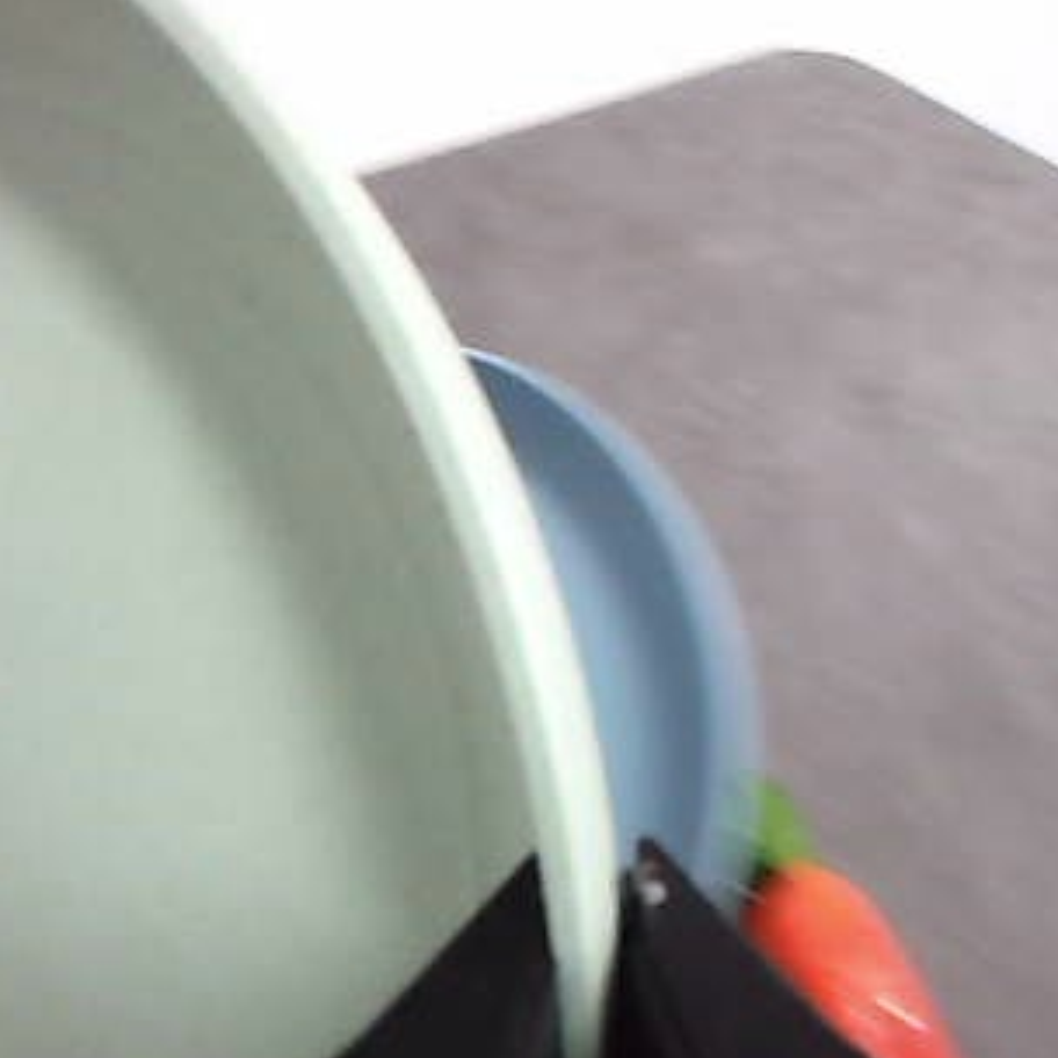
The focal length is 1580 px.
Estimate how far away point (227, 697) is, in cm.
16.1
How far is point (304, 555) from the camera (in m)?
0.152
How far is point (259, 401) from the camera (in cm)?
14.8
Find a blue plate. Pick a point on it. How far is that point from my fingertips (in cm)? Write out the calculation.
Where the fingertips would meet: at (595, 895), depth ≈ 13.3 cm
Blue plate: at (645, 582), depth ≈ 36.0 cm
Forward = object depth − fingertip depth = 36.0 − 13.3 = 22.7 cm
Right of the fingertips ≈ 1.1 cm
Down from the fingertips ≈ -2.5 cm
Total distance = √(forward² + right² + down²) = √(22.7² + 1.1² + (-2.5)²) = 22.9 cm
